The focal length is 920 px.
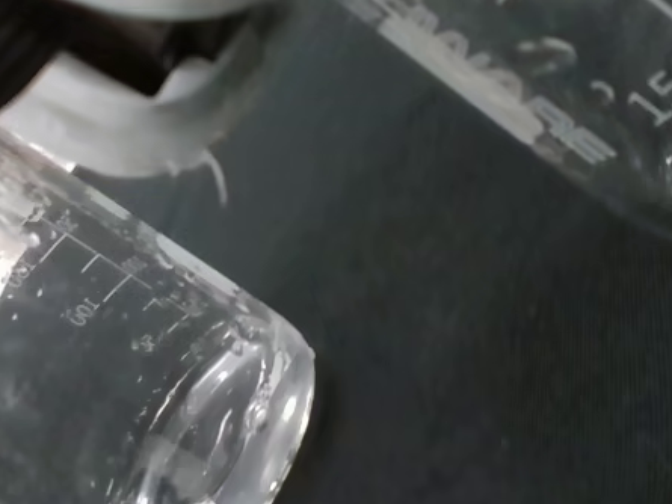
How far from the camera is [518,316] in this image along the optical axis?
15.5cm

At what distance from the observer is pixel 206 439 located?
0.588 feet

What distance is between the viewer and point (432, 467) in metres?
0.15

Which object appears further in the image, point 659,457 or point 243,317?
point 243,317

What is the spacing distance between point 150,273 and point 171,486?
0.134 feet

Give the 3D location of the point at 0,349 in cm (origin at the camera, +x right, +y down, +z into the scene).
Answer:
(-5.8, 1.7, 16.0)

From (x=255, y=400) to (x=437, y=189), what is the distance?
61 mm

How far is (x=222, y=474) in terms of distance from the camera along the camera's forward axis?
0.587 feet

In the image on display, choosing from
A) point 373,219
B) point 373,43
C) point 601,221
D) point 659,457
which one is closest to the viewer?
point 659,457

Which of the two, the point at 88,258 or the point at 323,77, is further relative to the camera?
the point at 323,77

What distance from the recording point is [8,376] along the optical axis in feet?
0.53

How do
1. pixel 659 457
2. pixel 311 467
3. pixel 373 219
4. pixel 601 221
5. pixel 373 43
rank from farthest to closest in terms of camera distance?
1. pixel 373 43
2. pixel 373 219
3. pixel 311 467
4. pixel 601 221
5. pixel 659 457

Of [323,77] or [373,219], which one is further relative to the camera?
[323,77]

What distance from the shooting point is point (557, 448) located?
0.13 meters

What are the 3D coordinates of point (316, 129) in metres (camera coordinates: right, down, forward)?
(-0.006, -0.039, 0.289)

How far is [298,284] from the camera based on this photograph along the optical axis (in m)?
0.23

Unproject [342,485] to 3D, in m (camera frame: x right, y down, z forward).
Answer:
(0.001, 0.041, 0.165)

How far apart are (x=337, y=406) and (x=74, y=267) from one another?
0.06 m

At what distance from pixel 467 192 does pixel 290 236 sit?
0.07 metres

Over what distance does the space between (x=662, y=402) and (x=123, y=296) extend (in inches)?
3.87

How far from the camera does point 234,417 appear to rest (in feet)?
0.60

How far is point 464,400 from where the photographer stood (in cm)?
15.3

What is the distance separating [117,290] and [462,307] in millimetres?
65
